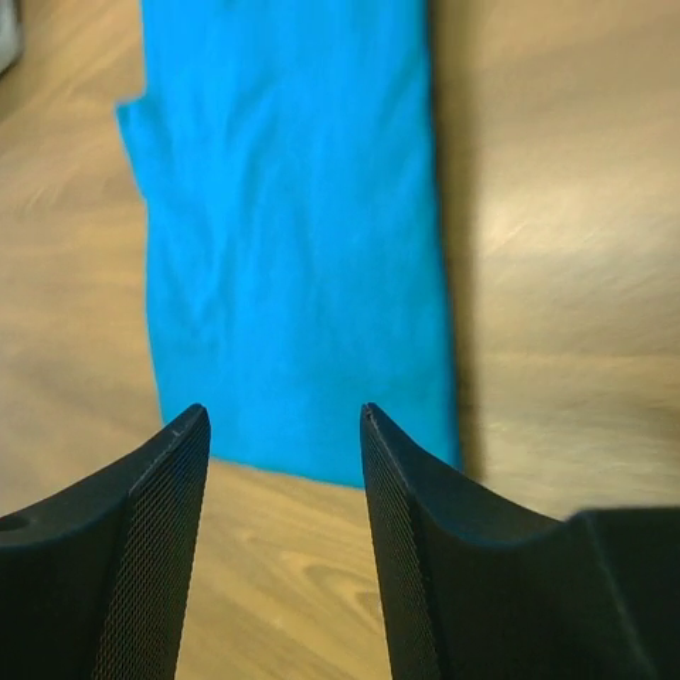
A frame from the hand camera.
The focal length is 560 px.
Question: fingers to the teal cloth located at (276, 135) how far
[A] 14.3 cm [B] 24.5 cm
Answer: [A]

